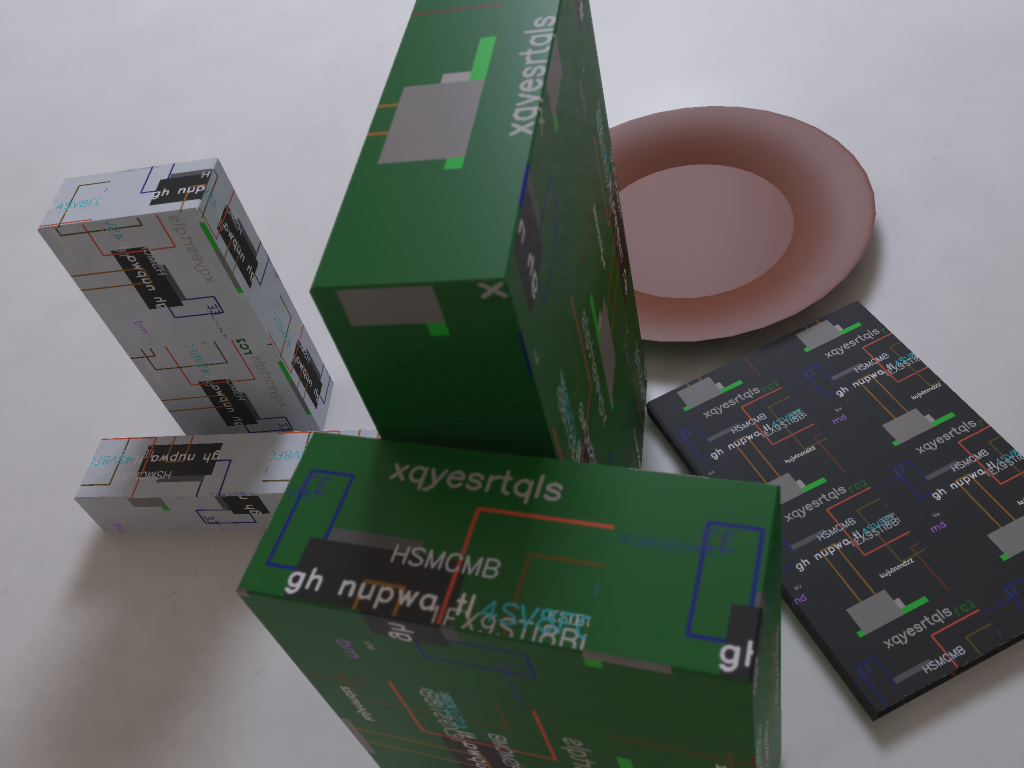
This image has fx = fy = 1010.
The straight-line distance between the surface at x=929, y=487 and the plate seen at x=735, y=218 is 9.0 inches.
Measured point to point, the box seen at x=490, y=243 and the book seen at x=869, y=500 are 11.7 inches apart.
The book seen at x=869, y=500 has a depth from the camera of 19.3 inches.
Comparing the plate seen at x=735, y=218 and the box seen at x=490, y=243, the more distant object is the plate.
